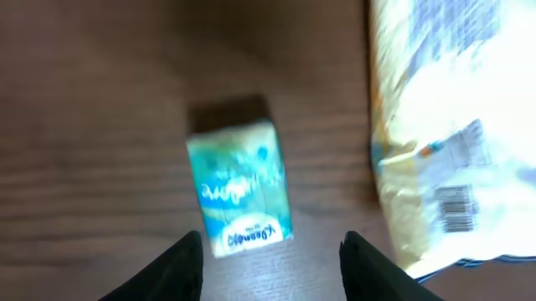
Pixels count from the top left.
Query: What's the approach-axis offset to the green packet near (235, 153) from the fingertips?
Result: Estimated 2.3 inches.
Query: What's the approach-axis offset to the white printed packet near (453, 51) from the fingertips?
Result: Estimated 3.5 inches.
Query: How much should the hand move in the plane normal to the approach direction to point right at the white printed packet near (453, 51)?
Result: You'd move 4.0 inches to the right and 2.2 inches up.
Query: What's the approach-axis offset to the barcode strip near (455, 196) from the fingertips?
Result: Estimated 2.1 inches.
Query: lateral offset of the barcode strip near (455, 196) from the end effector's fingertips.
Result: 4.1 inches to the right, approximately.
